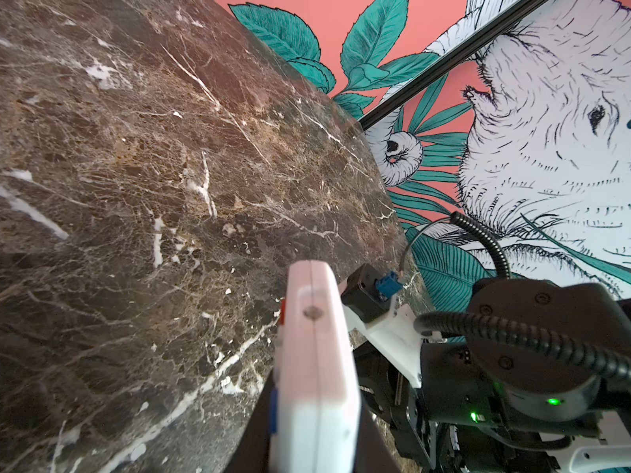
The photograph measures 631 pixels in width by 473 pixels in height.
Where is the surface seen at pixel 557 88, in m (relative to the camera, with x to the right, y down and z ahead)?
(0.582, -0.334, 0.646)

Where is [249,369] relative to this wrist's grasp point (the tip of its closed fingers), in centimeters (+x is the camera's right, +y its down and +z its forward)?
(-5.3, 5.7, 13.1)

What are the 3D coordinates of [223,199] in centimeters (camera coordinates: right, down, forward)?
(-9.6, -3.6, 27.3)

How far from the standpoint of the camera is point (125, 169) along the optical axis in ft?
0.667

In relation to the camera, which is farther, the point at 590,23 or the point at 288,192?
the point at 590,23

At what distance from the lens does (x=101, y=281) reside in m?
0.167

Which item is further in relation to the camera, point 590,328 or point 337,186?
point 337,186

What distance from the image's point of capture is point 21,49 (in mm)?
175

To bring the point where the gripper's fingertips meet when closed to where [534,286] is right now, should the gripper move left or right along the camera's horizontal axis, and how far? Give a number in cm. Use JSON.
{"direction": "right", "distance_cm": 12.3}

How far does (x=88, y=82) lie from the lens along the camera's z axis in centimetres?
20.3

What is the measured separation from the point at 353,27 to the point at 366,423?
2.358 ft

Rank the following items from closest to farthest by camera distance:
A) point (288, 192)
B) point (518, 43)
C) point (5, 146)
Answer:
point (5, 146), point (288, 192), point (518, 43)

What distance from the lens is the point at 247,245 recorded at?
27.6cm

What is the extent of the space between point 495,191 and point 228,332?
2.491 feet

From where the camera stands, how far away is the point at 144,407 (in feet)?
0.532

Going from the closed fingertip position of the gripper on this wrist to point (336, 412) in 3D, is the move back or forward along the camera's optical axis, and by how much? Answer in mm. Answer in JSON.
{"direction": "back", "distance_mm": 44}

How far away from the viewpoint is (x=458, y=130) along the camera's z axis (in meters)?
0.766

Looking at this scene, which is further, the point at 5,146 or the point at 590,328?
the point at 5,146

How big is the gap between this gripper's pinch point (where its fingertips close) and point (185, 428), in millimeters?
134

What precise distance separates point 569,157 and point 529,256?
0.230 meters

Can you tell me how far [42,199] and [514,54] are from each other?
0.968 meters

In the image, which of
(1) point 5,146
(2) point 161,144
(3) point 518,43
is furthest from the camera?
(3) point 518,43

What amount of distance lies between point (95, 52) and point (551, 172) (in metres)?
0.870

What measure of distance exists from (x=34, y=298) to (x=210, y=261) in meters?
0.112

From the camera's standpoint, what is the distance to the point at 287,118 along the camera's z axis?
0.458 m

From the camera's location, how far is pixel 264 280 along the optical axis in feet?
0.906

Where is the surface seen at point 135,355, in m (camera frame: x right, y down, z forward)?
(-0.115, 0.071, 0.167)
